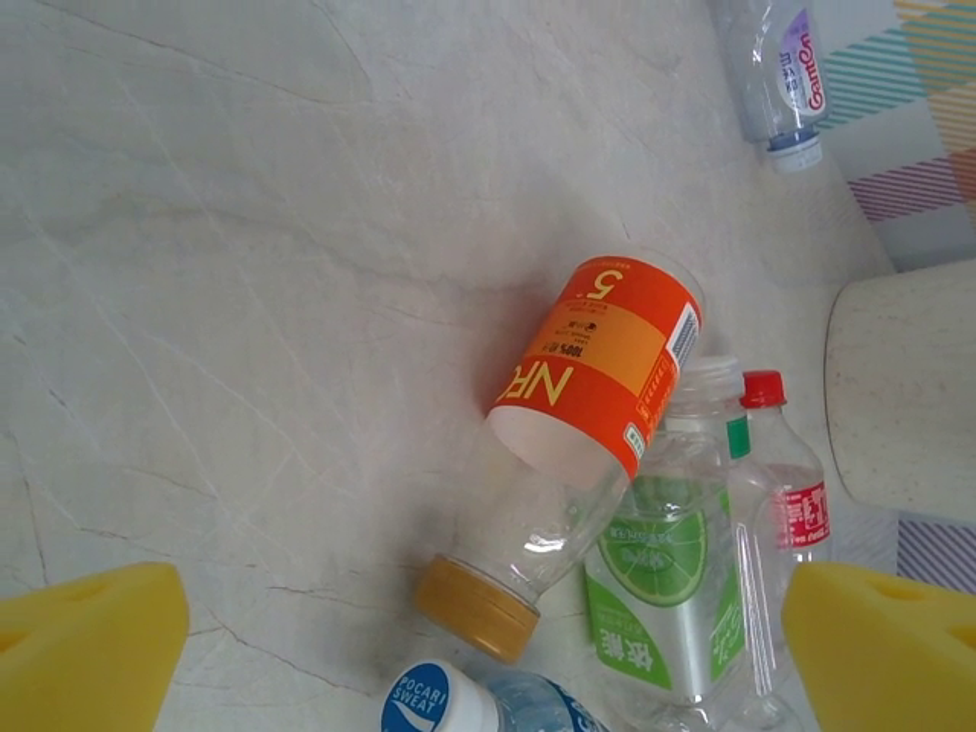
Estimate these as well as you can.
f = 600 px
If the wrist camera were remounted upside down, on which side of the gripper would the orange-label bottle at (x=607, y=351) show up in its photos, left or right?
left

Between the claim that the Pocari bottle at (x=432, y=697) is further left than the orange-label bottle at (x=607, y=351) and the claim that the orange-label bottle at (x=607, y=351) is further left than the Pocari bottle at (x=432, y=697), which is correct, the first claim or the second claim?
the first claim

